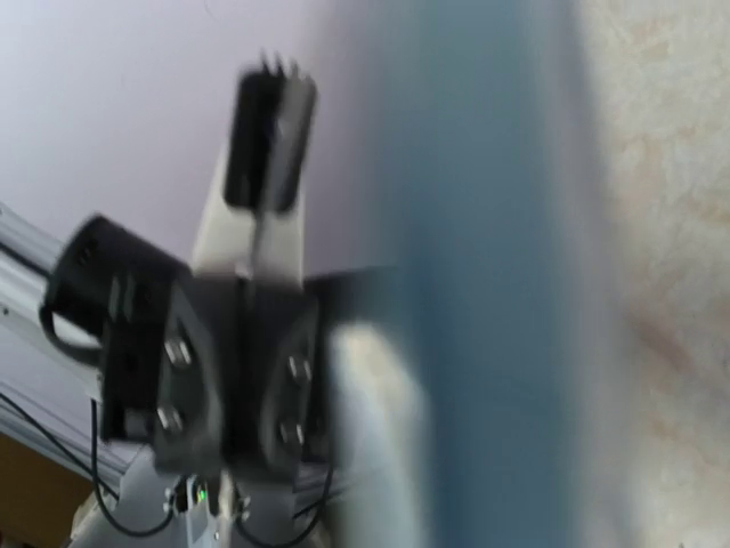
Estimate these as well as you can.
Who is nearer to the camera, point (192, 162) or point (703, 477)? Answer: point (703, 477)
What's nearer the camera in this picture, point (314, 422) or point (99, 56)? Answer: point (314, 422)
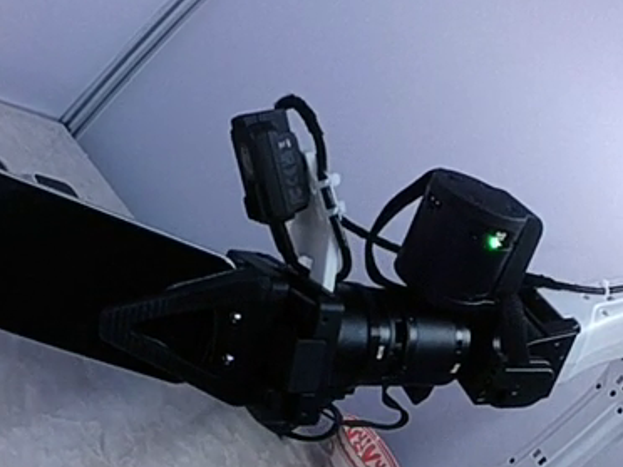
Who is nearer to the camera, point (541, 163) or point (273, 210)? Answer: point (273, 210)
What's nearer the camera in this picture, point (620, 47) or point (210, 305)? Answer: point (210, 305)
